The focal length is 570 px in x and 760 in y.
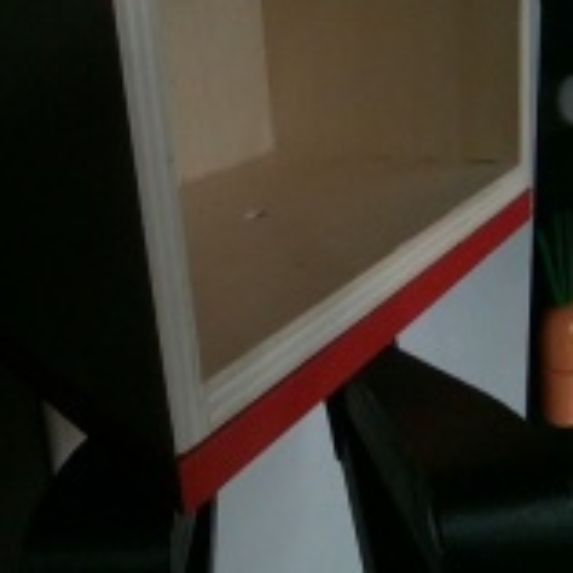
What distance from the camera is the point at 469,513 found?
73 millimetres

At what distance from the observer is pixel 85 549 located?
7.0 cm

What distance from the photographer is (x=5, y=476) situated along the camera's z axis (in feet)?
0.547

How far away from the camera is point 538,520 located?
7.4 centimetres

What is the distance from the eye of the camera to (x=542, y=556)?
7.3 cm

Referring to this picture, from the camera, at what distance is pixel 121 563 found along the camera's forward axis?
0.229 ft

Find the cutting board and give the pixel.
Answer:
(302,534)
